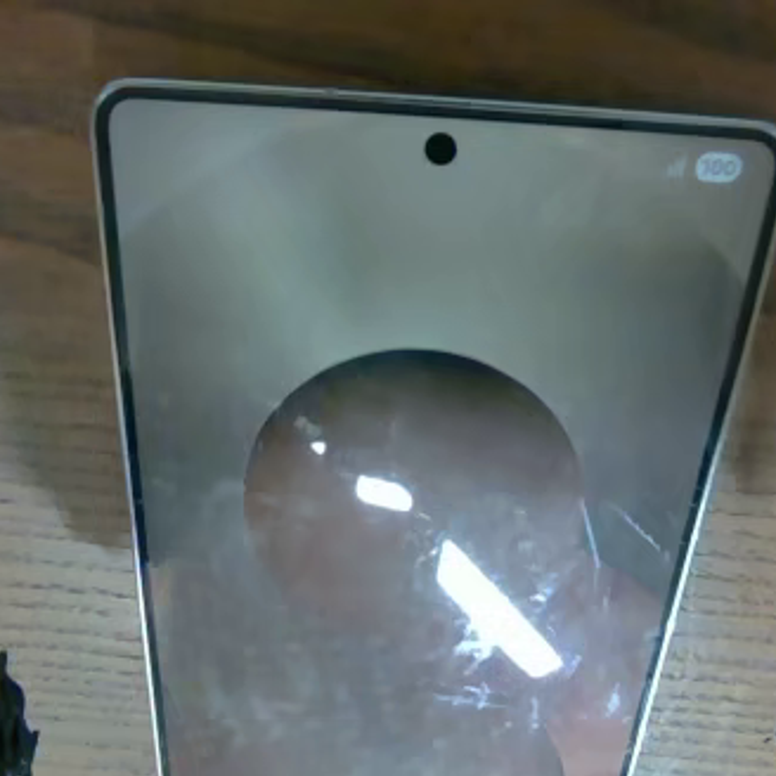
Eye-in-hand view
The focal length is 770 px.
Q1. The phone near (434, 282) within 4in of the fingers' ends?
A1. Yes.

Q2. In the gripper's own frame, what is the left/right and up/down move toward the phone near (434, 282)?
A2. Right: 0.2in; up: 1.8in.

